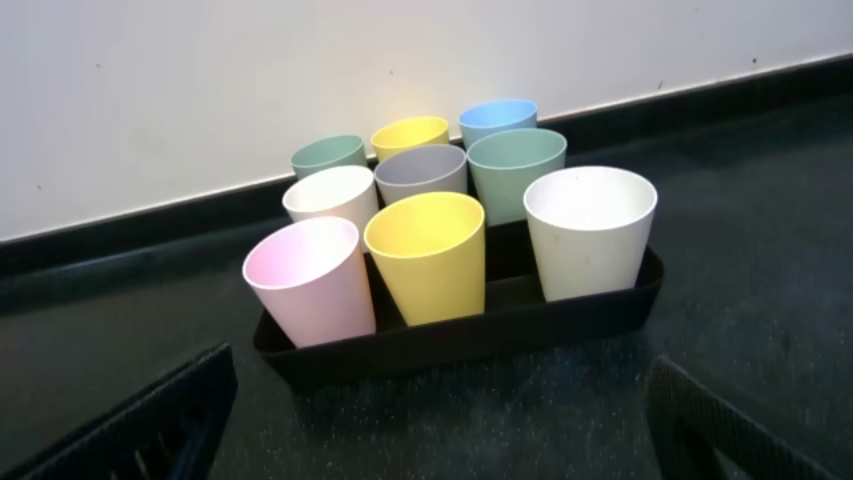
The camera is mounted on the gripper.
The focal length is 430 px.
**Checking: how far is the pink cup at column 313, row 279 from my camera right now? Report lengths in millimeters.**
Close to 246 millimeters.

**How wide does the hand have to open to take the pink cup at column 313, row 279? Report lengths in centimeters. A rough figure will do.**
Around 7 centimeters across.

